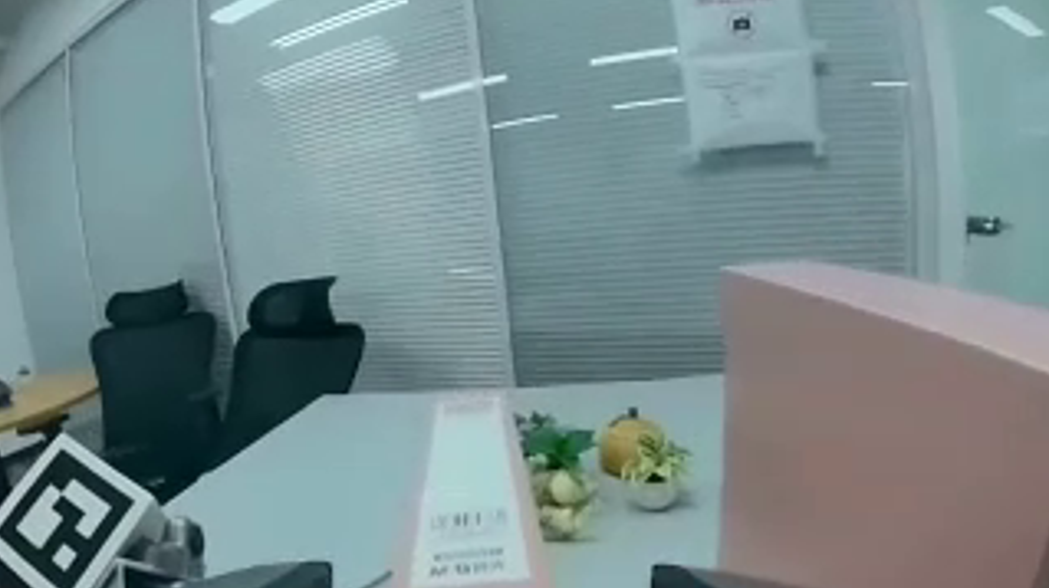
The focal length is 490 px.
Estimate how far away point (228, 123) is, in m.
1.649
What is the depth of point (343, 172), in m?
1.512
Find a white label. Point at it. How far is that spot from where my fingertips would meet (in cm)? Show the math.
Where the fingertips would meet: at (445, 557), depth ≈ 10.7 cm
White label: at (471, 540), depth ≈ 18.2 cm
Ahead = object depth − fingertip depth = 18.2 − 10.7 = 7.5 cm
Right of the fingertips ≈ 0.5 cm
Down from the fingertips ≈ 3.0 cm
Distance = √(ahead² + right² + down²) = √(7.5² + 0.5² + 3.0²) = 8.1 cm
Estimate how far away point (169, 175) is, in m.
1.817
